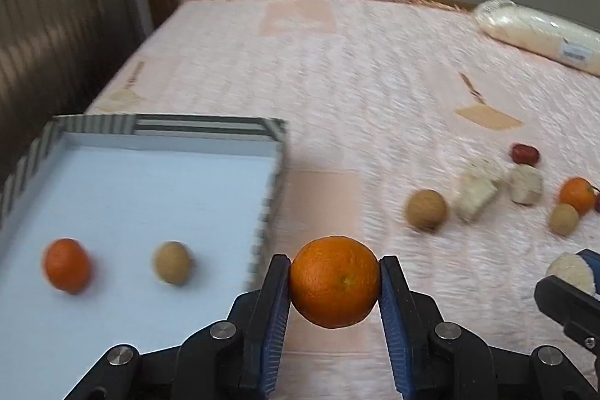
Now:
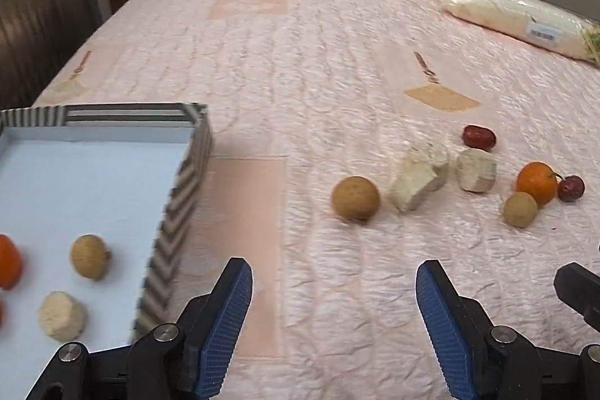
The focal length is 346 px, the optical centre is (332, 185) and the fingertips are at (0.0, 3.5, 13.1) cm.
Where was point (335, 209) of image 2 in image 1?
[408, 219]
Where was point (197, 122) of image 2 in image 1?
[278, 137]
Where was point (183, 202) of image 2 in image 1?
[275, 212]
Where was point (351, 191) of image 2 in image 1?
[424, 203]
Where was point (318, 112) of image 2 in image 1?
[381, 129]
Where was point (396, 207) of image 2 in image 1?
[460, 218]
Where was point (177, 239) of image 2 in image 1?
[270, 246]
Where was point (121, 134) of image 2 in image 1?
[194, 145]
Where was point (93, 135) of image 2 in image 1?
[163, 145]
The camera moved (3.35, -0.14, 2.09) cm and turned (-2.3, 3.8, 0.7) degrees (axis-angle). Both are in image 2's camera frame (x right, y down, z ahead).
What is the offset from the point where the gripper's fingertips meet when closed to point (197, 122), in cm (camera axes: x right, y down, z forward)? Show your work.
Match in image 1: (278, 137)
Lens distortion: too large to triangulate
Depth ~ 20.0 cm
Right of the camera ~ -8.3 cm
Down from the camera ~ -3.9 cm
From the fingertips = (right, down, depth) - fingertips = (-8.3, -3.9, 20.0) - (0.0, 3.5, 13.1) = (-8.3, -7.4, 6.9) cm
Between the fingers? no
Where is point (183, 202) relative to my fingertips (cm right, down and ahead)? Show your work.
Match in image 1: (275, 212)
Lens distortion: too large to triangulate
Depth ~ 18.2 cm
Right of the camera ~ -8.3 cm
Down from the camera ~ 1.0 cm
From the fingertips = (right, down, depth) - fingertips = (-8.3, 1.0, 18.2) - (0.0, 3.5, 13.1) = (-8.3, -2.5, 5.1) cm
Between the fingers? no
